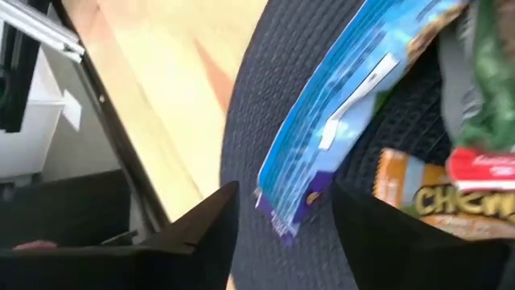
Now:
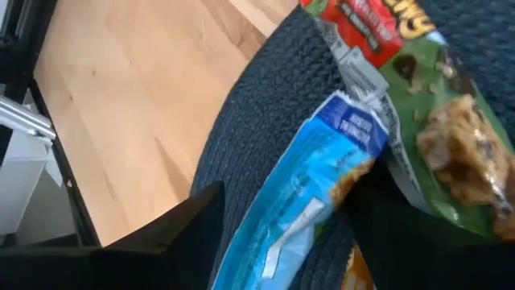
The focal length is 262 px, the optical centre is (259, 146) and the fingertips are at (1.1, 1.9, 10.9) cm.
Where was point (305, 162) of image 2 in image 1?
[378, 21]
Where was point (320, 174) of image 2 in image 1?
[398, 28]
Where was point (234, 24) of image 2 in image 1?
out of view
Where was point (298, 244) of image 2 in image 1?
[359, 112]
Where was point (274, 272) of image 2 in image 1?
[331, 144]
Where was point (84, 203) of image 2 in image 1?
[119, 117]
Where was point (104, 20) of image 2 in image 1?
out of view
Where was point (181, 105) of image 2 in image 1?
out of view
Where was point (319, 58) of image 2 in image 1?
out of view
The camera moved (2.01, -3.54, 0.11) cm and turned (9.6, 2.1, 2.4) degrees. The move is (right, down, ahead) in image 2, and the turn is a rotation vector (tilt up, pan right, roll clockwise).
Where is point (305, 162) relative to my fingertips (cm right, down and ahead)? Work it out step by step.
Same point in image 1: (378, 21)
Lens distortion: small
With the camera's turn undone = (378, 21) rotated by (-9.6, -2.1, -2.4) degrees = (356, 69)
Disparity in y = 69 - 162 = -93 px
Pixels from centre = 69 - 146 = -77 px
Depth = (focal length * move down - pixels from centre * move ahead) / disparity = (262 * (-3.54) - (-77) * 0.11) / (-93) = (-927.48 - (-8.47)) / (-93) = -919.01 / (-93) = 9.9 cm
Right of the camera = (x - centre x) * depth / focal length = (305 - 259) * 9.9 / 262 = 1.7 cm
Down from the camera = (y - centre y) * depth / focal length = (162 - 146) * 9.9 / 262 = 0.6 cm
From the fingertips = (right, down, depth) - fingertips = (1.7, 0.6, 9.9) - (1.1, 1.9, 10.9) = (0.6, -1.3, -1.0) cm
If I closed now, would that point be between the fingertips? maybe
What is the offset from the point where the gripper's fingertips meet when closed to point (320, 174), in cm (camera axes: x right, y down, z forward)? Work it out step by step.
Same point in image 1: (398, 28)
Lens distortion: small
With the camera's turn undone = (398, 28) rotated by (-9.6, -2.1, -2.4) degrees = (374, 74)
Disparity in y = 74 - 174 = -100 px
Pixels from centre = 74 - 146 = -72 px
Depth = (focal length * move down - pixels from centre * move ahead) / disparity = (262 * (-3.54) - (-72) * 0.11) / (-100) = (-927.48 - (-7.92)) / (-100) = -919.56 / (-100) = 9.2 cm
Right of the camera = (x - centre x) * depth / focal length = (320 - 259) * 9.2 / 262 = 2.1 cm
Down from the camera = (y - centre y) * depth / focal length = (174 - 146) * 9.2 / 262 = 1.0 cm
From the fingertips = (right, down, depth) - fingertips = (2.1, 1.0, 9.2) - (1.1, 1.9, 10.9) = (1.0, -0.9, -1.7) cm
If I closed now, would that point be between the fingertips? maybe
